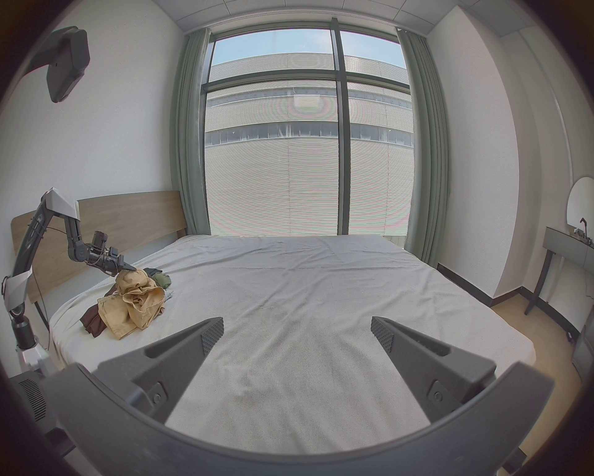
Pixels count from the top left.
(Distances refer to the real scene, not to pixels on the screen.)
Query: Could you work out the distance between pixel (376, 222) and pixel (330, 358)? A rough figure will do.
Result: approx. 1410 mm
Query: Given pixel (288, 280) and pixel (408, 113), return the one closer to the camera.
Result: pixel (288, 280)
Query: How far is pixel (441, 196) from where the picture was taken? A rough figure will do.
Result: approx. 1200 mm
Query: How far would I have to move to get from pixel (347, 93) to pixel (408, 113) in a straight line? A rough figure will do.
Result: approx. 676 mm
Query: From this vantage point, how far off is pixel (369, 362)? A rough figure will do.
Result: approx. 303 mm
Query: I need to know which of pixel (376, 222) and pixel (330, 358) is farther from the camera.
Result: pixel (376, 222)
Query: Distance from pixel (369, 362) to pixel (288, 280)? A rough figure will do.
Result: approx. 475 mm
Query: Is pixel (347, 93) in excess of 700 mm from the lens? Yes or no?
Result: yes
